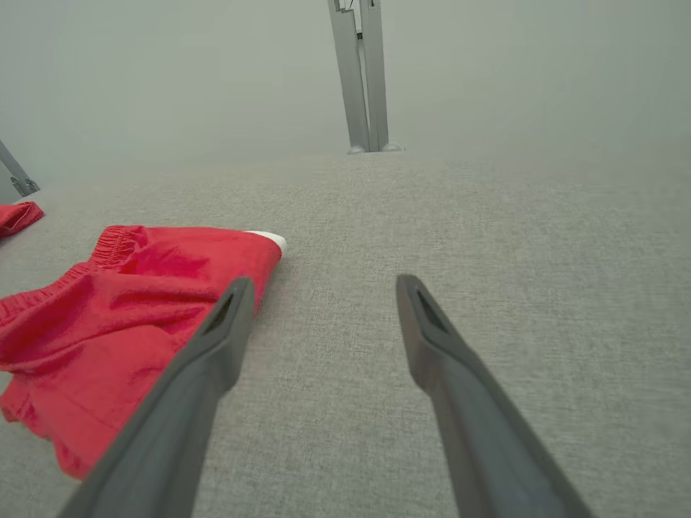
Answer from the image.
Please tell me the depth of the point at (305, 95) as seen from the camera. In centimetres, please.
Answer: Somewhere near 64.9 centimetres.
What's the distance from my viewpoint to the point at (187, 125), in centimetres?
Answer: About 73.4 centimetres from the camera.
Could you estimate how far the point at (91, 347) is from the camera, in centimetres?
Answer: 18.6 centimetres from the camera.
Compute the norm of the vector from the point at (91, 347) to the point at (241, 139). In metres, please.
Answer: Around 0.629 metres, point to point.
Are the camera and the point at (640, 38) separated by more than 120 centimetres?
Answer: no
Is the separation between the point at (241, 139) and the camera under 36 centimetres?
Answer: no
